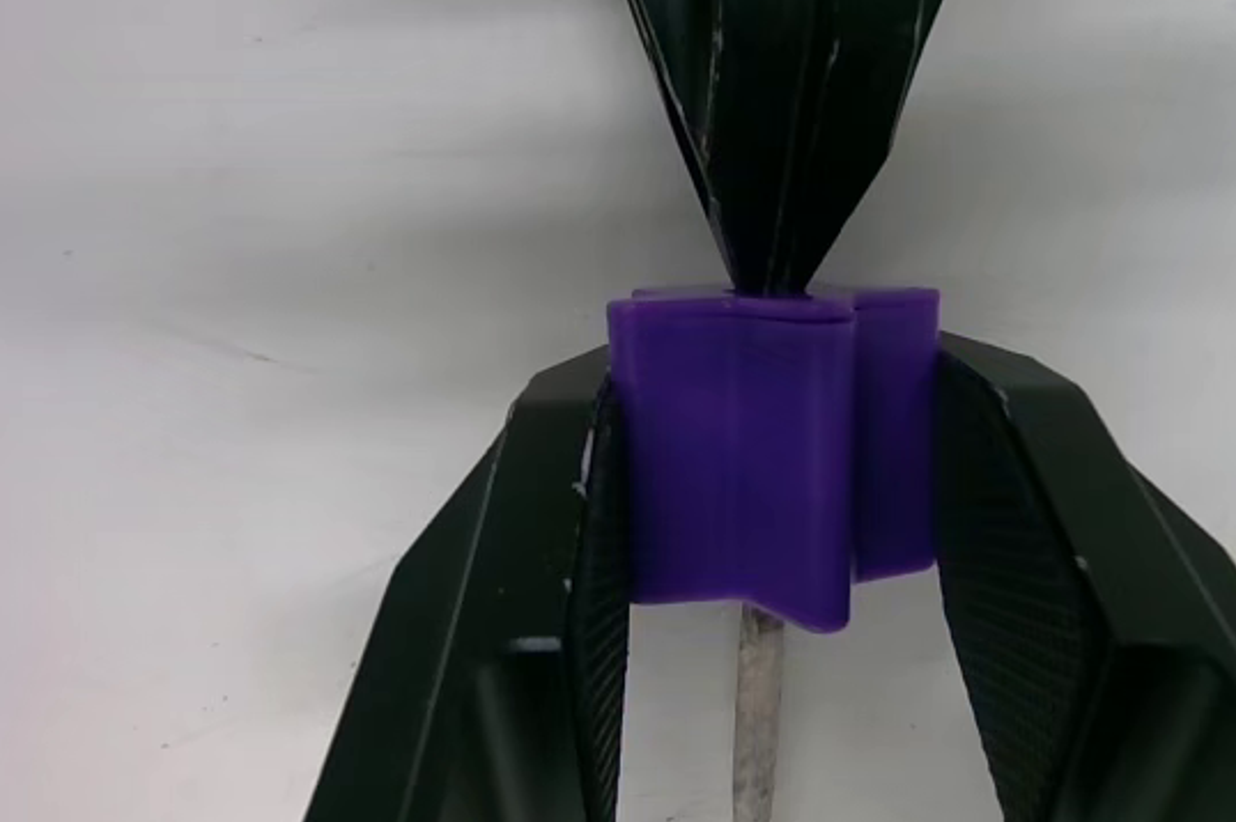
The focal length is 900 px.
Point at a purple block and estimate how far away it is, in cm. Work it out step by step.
Position in the image: (775, 455)
Endpoints: (774, 297), (774, 616)
Apparent size = 616 - 297 = 319 px
Real size: about 3.0 cm
Depth = focal length * real size / apparent size = 900 * 3.0 / 319 = 8.5 cm
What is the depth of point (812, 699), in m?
0.101
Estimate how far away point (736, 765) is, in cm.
10.2
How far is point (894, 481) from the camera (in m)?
0.087
